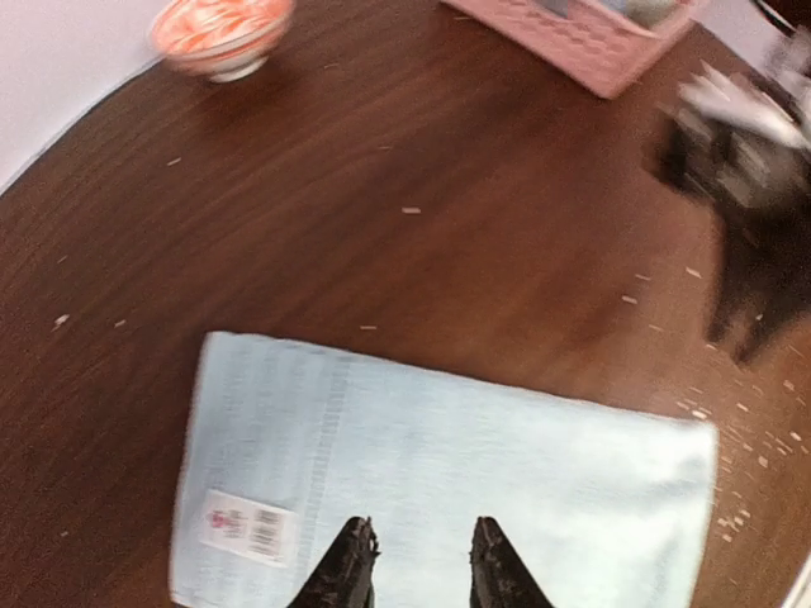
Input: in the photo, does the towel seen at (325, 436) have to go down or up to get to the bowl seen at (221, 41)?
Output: up
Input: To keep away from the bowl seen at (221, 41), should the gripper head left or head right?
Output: right
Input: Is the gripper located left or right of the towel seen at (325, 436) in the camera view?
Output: right
